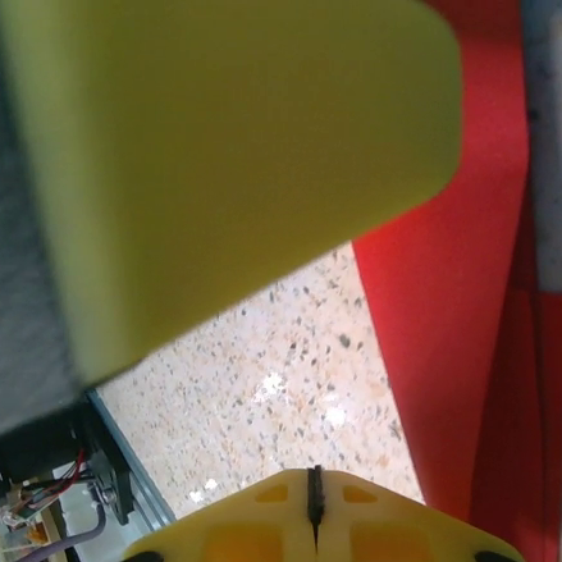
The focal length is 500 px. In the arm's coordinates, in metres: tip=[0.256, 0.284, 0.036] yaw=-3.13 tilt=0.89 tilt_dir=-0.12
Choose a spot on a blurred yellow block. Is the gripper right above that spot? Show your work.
Blurred yellow block: at (219, 152)
Going straight down, the gripper lands at: (411, 443)
Error right in the picture ≈ 0.027 m (as if seen from straight overhead; perspective puts the point's pixel left of the landing spot)
Error up in the picture ≈ 0.063 m
Picture right, in the arm's axes = (cos(yaw), sin(yaw)) = (cos(-3.13), sin(-3.13)) = (-1.000, -0.012)
Picture up, in the arm's axes = (-sin(yaw), cos(yaw)) = (0.012, -1.000)
Move = error right * picture right + error up * picture up = 0.027 * (-1.000, -0.012) + 0.063 * (0.012, -1.000) = (-0.026, -0.063) m
Goal = tip + move = (0.256, 0.284) + (-0.026, -0.063) = (0.230, 0.221) m
Length of the move = sqrt((-0.026)^2 + (-0.063)^2) = 0.068 m
Lined up (within 0.02 m)? 0.068 >= 0.02, so no
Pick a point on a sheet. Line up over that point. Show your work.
Sheet: at (462, 319)
Going straight down, the gripper lands at: (411, 443)
Error right in the picture ≈ 0.010 m
Error up in the picture ≈ 0.032 m
Picture right, in the arm's axes = (cos(yaw), sin(yaw)) = (cos(-3.13), sin(-3.13)) = (-1.000, -0.012)
Picture up, in the arm's axes = (-sin(yaw), cos(yaw)) = (0.012, -1.000)
Move = error right * picture right + error up * picture up = 0.010 * (-1.000, -0.012) + 0.032 * (0.012, -1.000) = (-0.010, -0.032) m
Goal = tip + move = (0.256, 0.284) + (-0.010, -0.032) = (0.246, 0.252) m
Length of the move = sqrt((-0.010)^2 + (-0.032)^2) = 0.034 m
Already lined up (within 0.02 m)? 0.034 >= 0.02, so no
